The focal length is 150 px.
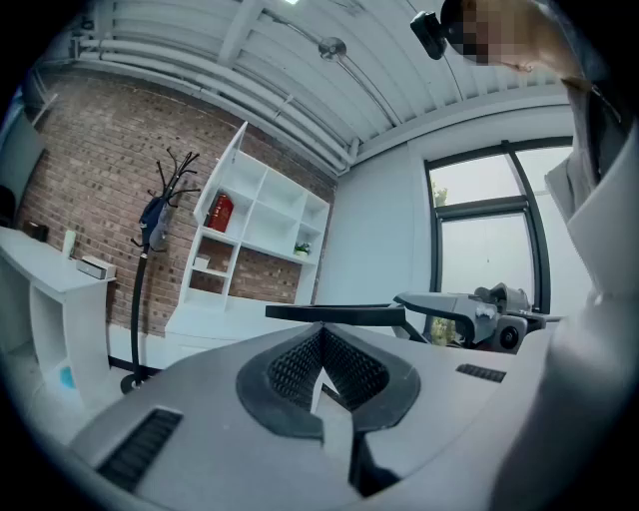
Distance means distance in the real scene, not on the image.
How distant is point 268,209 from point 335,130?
1.508 m

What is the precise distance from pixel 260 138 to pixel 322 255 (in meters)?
1.609

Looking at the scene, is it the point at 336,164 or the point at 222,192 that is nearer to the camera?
the point at 222,192

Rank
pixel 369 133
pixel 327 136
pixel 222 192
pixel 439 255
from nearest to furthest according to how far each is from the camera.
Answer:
1. pixel 222 192
2. pixel 439 255
3. pixel 327 136
4. pixel 369 133

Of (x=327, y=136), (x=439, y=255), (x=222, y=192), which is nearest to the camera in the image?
(x=222, y=192)

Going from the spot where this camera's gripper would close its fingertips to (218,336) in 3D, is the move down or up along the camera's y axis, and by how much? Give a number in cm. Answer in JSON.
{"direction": "down", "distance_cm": 34.3}

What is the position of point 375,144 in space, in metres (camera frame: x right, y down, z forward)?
(0.713, -1.403, 1.620)

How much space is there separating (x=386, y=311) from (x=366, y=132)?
2296mm

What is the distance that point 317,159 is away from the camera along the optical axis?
185.7 centimetres

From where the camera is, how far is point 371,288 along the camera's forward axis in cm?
134.6

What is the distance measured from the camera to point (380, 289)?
128.1 cm

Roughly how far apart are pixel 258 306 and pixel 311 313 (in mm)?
1333

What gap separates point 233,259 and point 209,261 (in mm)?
332

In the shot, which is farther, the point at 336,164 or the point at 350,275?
the point at 336,164

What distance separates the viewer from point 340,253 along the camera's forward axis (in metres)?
1.765

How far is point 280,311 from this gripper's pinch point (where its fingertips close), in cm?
8.0

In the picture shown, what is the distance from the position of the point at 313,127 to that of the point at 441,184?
1555mm

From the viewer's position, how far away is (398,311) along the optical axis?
4.46 inches

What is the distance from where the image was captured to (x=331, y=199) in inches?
83.21

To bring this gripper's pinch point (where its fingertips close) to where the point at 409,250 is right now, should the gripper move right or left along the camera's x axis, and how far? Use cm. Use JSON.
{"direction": "right", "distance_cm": 75.5}

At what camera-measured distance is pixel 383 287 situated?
4.141 ft

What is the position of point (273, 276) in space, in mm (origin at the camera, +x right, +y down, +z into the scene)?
(-479, 237, 1495)

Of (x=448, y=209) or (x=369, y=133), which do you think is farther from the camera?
(x=369, y=133)

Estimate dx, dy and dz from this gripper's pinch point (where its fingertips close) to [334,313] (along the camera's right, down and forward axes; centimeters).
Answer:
(0.6, 0.5, 3.0)

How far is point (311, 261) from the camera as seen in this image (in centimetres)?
142.0

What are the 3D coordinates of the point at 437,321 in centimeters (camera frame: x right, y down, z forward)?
(102.0, 59.2, 105.1)

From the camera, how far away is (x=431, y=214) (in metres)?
1.265
